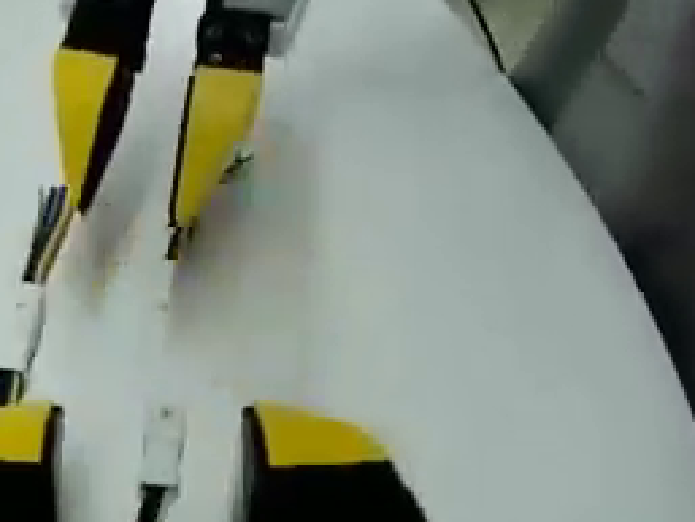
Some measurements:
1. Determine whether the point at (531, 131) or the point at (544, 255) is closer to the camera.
point at (544, 255)
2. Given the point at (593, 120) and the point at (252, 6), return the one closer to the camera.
point at (252, 6)
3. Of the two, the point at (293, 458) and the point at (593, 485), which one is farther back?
point at (593, 485)
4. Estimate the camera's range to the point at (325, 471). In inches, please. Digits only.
3.7
